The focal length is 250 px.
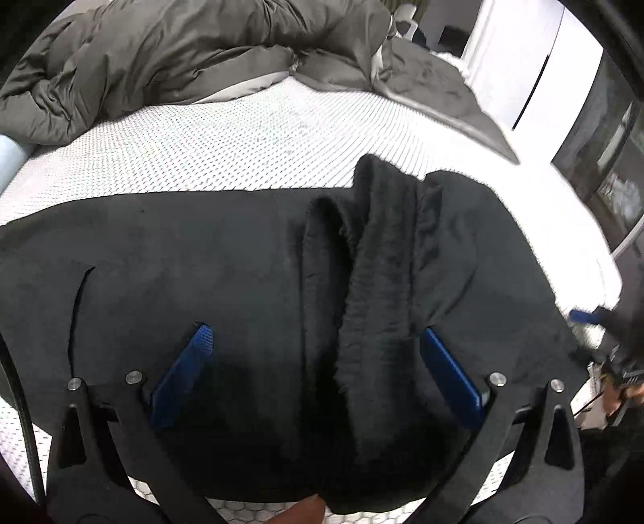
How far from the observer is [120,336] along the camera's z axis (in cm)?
11.4

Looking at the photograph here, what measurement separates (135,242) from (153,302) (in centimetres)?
5.7

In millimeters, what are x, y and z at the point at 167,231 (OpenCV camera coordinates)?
(-112, -19, 165)

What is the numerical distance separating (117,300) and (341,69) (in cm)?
64.1

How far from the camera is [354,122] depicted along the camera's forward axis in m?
0.397

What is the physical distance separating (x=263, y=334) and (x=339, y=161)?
235 mm

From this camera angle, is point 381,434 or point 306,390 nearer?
point 381,434

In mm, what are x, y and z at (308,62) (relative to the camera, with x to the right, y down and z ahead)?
(-19, -505, 507)

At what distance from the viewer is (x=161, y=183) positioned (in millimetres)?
219

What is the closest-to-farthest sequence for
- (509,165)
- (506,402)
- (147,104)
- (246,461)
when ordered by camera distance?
(506,402), (246,461), (147,104), (509,165)

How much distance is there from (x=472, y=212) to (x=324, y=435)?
0.223 m

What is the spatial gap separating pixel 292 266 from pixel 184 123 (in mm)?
330

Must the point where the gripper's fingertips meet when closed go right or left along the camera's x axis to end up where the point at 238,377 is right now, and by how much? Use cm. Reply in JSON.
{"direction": "left", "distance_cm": 4.1}

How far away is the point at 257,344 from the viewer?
130 millimetres

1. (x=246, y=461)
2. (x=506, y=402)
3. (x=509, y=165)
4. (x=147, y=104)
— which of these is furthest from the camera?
(x=509, y=165)

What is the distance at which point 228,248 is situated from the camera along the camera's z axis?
16.6 cm

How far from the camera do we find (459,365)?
76 mm

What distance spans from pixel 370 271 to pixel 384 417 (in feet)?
0.266

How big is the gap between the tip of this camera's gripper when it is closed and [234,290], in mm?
56

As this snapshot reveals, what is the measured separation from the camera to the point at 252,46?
416 mm

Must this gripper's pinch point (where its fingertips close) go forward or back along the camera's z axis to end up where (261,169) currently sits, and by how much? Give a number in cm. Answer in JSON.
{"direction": "forward", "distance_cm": 12.6}

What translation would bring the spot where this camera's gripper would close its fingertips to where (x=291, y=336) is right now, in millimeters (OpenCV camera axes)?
(-13, 9, 4)

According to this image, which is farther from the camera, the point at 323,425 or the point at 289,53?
the point at 289,53

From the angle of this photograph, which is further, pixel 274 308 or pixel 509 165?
pixel 509 165

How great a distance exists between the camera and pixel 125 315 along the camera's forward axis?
0.405 feet

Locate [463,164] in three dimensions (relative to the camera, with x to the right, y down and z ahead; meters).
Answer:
(0.266, -0.167, 0.374)

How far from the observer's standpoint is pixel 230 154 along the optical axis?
27.0 centimetres
